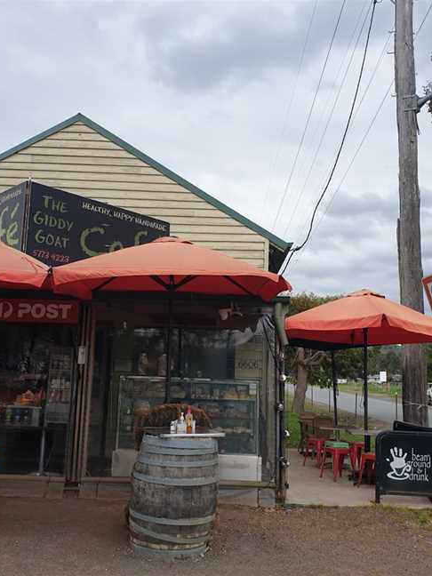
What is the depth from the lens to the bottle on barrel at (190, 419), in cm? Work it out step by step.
Opposite edges: (188, 405), (190, 433)
Actual span across the line of sight ~ 27.0 cm
Span in the image = sqrt((190 - 188)**2 + (433 - 405)**2) = 28 px
Focal length ~ 550 px
Distance from the camera = focal length * actual span / span in the image = 550 * 27.0 / 28 = 530.4 cm
